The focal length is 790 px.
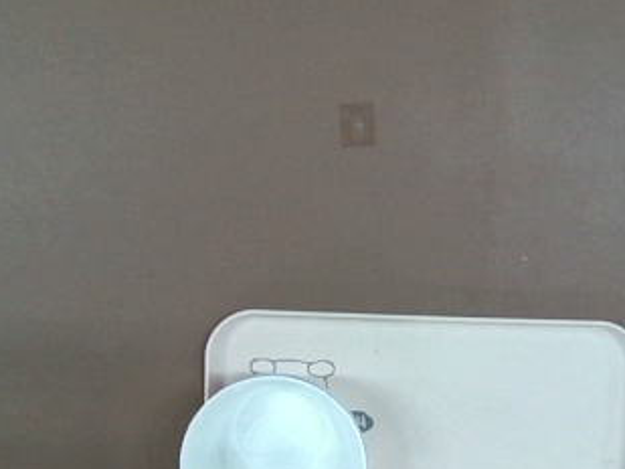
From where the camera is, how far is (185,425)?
0.553m

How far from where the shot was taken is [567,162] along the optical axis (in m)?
0.538

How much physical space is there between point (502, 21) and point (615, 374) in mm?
257

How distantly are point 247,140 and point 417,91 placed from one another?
0.395 feet

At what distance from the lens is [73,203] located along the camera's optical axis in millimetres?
559

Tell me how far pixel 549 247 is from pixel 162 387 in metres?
0.288

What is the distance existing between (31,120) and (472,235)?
312mm

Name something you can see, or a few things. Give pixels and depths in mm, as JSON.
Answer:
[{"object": "tray", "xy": [528, 437], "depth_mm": 536}, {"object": "bowl", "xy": [272, 461], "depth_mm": 532}]

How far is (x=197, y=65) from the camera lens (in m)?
0.554

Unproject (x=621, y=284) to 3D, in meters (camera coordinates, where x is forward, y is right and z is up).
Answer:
(0.535, 0.217, -0.035)

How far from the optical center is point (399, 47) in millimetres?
546

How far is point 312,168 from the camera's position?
1.801 feet

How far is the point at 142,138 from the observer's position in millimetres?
556

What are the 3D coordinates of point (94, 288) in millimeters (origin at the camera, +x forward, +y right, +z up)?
(558, -151, -39)

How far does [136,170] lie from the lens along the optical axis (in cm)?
55.6
